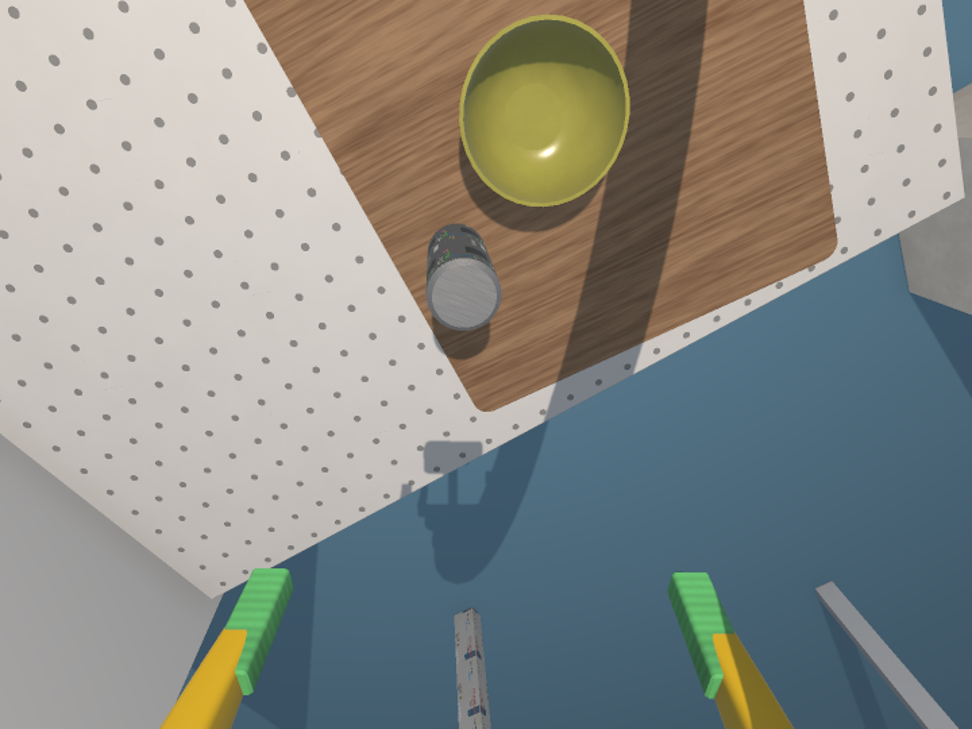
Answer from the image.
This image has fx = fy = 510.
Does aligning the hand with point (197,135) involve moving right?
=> no
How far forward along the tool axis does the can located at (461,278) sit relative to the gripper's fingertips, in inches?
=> approximately 9.9 inches
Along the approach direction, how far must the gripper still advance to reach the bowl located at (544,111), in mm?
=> approximately 393 millimetres
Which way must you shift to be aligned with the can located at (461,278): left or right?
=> left
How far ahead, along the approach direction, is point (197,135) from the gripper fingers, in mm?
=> approximately 370 millimetres
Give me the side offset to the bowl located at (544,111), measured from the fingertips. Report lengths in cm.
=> right 5.0 centimetres
